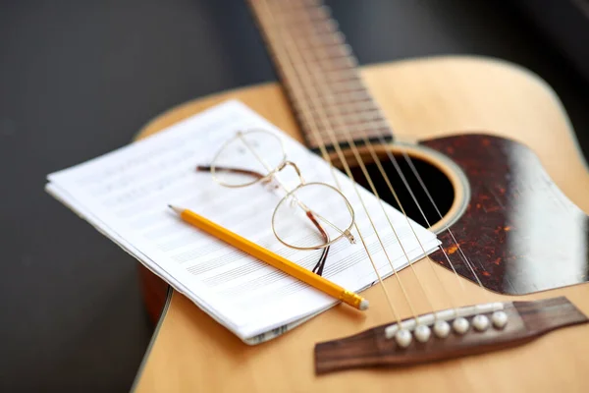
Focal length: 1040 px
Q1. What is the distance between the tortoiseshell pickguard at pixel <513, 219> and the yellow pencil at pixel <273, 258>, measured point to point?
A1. 18.6 centimeters

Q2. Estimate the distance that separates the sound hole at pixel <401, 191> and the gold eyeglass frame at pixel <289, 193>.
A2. 12.0 centimeters

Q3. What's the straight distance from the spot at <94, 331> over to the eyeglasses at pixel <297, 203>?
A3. 31.8 centimeters

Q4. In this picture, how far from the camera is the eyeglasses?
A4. 80.7 centimeters

